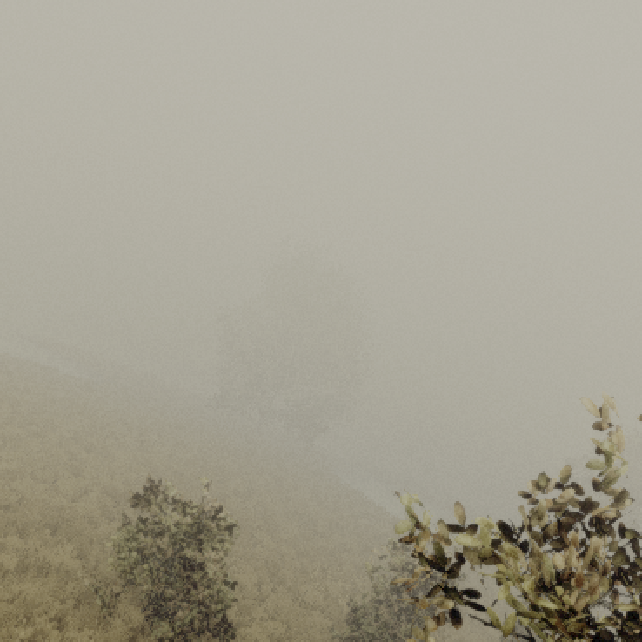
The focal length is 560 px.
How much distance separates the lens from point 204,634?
36.6 feet

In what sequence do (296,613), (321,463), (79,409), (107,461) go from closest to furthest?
(296,613) → (107,461) → (79,409) → (321,463)

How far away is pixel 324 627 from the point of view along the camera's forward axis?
49.9 feet

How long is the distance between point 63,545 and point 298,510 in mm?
16470

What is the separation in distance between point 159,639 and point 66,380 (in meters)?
28.1

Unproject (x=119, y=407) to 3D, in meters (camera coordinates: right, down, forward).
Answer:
(-11.83, 5.18, 32.51)

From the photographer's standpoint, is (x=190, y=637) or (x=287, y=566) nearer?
(x=190, y=637)

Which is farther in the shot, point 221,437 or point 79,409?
point 221,437

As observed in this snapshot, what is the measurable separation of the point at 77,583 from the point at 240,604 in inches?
179

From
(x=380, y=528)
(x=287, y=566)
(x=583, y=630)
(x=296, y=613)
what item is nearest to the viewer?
(x=583, y=630)

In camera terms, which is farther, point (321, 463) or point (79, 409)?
point (321, 463)

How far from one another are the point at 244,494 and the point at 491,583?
1550 cm

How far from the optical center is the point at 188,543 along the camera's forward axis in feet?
38.6

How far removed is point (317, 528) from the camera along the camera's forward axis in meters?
26.3

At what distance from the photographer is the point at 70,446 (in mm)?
20949

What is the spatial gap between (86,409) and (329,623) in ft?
60.2

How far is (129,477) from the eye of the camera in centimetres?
2085

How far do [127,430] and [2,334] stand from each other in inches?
1051

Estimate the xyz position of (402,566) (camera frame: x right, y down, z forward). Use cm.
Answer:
(197, 595, 1342)

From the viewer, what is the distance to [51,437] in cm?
2101
